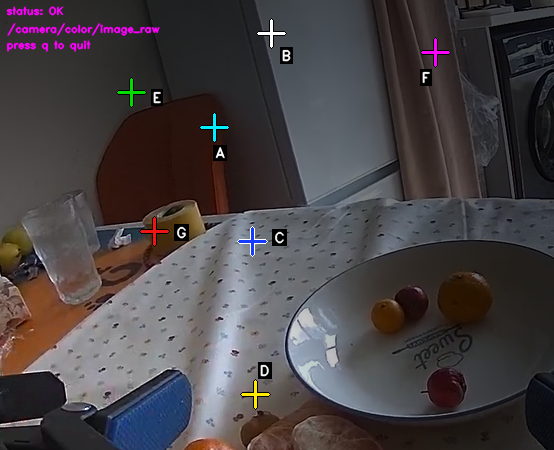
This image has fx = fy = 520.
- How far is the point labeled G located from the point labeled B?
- 0.61 metres.
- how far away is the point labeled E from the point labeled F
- 0.88 metres.
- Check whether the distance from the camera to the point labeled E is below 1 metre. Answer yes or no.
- No.
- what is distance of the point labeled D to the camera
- 0.37 metres.
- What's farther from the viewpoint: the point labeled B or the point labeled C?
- The point labeled B.
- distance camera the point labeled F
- 1.30 metres.
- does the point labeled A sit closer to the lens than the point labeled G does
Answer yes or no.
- No.
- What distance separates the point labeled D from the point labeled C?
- 0.30 metres.
